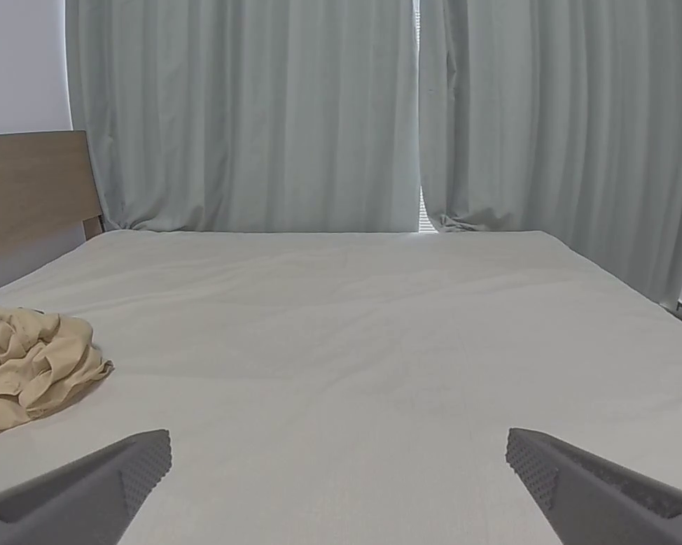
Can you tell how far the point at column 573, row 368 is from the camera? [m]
Maybe 0.557 meters.
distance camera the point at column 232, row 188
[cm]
Approximately 144.0 centimeters.
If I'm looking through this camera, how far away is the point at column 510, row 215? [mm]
Around 1399 millimeters.
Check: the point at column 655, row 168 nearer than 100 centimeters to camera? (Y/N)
N
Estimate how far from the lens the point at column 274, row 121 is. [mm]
Maybe 1352 millimeters.
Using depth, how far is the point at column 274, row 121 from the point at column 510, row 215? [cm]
That's roughly 102.5 centimeters.
